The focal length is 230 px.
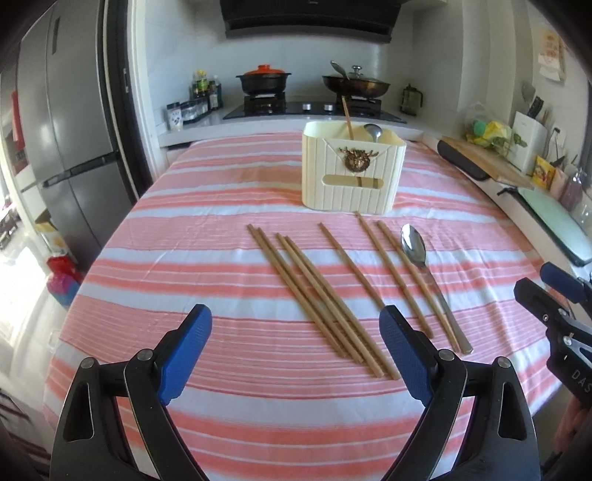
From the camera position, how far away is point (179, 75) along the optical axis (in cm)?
74.8

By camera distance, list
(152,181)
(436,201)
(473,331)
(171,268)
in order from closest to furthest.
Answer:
(473,331) < (171,268) < (436,201) < (152,181)

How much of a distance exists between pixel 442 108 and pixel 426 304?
1074mm

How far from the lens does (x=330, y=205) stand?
0.366 m

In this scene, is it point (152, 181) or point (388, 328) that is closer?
point (388, 328)

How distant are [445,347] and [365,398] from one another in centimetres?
10.7

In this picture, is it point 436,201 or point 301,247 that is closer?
point 301,247

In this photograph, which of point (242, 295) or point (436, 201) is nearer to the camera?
point (242, 295)

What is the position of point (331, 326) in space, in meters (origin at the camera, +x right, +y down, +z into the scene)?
(0.038, 0.083, 0.220)

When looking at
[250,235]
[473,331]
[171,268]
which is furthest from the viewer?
[250,235]

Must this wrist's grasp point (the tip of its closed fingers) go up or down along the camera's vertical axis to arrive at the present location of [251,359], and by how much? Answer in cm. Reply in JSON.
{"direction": "down", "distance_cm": 7.4}

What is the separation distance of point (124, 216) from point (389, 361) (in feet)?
3.687

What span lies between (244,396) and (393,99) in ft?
4.945

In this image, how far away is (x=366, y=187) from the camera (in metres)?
0.337

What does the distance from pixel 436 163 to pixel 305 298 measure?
0.625m

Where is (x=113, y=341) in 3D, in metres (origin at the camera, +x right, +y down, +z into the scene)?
(-0.214, 0.115, 0.189)

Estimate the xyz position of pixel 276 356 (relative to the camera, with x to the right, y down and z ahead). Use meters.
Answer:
(-0.017, 0.106, 0.198)

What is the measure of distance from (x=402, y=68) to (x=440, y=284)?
1.370 meters

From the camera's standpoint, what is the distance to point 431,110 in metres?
0.881

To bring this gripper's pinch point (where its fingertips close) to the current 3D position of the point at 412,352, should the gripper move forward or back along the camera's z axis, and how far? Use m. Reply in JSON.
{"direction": "back", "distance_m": 0.055}

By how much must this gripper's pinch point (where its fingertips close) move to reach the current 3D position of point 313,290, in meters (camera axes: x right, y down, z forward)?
(0.022, 0.017, 0.127)

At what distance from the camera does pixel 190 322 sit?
9.4 cm

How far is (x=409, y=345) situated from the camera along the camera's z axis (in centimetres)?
7.9

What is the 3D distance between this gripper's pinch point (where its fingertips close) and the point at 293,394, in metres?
0.103

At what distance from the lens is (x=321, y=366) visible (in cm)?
18.9

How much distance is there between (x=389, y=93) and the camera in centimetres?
106.0

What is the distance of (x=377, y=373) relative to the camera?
0.588ft
